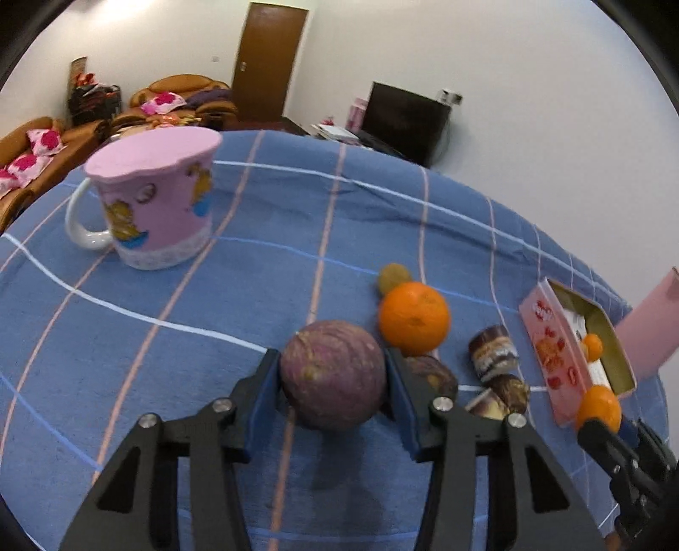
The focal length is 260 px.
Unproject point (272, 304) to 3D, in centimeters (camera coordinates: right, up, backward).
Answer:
(-3.7, -0.9, -15.8)

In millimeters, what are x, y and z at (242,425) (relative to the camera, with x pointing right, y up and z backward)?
(-27, -41, -67)

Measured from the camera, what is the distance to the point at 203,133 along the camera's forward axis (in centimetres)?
14.7

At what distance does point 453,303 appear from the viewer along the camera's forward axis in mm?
207

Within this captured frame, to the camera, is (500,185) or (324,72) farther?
(324,72)

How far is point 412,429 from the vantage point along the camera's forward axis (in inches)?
2.65

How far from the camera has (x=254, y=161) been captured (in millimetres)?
227

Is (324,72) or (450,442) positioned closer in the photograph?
(450,442)

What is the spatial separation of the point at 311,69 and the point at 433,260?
12.432 feet

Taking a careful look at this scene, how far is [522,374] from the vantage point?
0.169 meters

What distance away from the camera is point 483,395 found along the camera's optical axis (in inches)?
4.56

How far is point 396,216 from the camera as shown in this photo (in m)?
0.235

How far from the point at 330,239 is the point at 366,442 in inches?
6.23

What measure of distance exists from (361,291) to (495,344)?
103mm

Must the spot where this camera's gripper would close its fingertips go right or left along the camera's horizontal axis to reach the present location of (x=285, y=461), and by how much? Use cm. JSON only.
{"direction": "left", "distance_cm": 2.1}

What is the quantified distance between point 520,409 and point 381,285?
134mm

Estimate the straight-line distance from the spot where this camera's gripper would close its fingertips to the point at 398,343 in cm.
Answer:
4.1

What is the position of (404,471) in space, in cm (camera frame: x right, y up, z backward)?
(3.7, -9.3, -10.5)

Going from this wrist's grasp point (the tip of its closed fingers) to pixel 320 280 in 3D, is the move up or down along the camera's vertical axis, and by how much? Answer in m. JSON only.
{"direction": "up", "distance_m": 0.042}

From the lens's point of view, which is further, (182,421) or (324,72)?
(324,72)

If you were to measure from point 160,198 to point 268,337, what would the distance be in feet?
0.344

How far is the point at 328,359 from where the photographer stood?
0.092m

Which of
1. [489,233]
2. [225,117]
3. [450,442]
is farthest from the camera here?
[225,117]

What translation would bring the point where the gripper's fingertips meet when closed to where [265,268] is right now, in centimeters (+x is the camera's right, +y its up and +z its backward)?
(-4.7, 5.0, -4.8)

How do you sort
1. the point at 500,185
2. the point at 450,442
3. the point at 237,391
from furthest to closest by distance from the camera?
the point at 500,185
the point at 237,391
the point at 450,442

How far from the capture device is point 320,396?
8.8cm

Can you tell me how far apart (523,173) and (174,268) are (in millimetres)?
1424
